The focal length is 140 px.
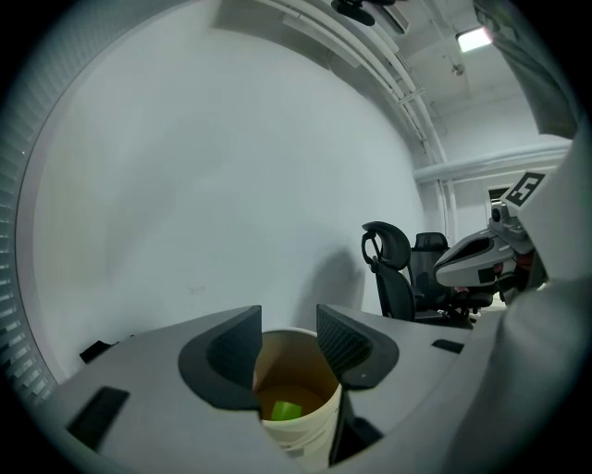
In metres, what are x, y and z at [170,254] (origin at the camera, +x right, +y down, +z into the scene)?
(-0.364, 0.053, 0.332)

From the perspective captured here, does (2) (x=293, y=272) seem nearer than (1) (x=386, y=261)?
No

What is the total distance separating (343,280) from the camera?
2.280 feet

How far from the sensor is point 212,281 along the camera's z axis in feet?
1.28

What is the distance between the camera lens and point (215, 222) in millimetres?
405

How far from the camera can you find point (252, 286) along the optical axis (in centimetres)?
45.7

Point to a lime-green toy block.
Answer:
[285, 408]

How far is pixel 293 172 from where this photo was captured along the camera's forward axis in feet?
1.86

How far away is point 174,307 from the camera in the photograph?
0.32 m

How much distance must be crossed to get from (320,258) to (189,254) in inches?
20.01

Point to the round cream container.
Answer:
(299,434)

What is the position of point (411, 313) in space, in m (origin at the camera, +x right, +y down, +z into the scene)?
(0.294, 0.194, 0.262)

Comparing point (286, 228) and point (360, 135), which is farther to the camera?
point (360, 135)

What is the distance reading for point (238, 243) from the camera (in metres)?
0.44

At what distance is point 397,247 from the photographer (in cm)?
38.4

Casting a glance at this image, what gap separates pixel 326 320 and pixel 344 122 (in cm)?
121.0

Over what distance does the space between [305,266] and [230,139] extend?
582 mm

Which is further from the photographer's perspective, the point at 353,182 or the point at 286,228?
the point at 353,182

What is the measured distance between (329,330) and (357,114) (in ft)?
5.12
